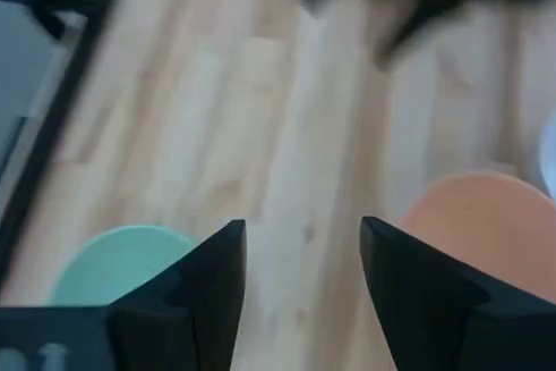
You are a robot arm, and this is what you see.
I need to move sideways to line up with the mint green bowl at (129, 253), and the move is 5.2 inches left.
Along where the gripper points, the separation between its tips and the mint green bowl is 7.2 inches.
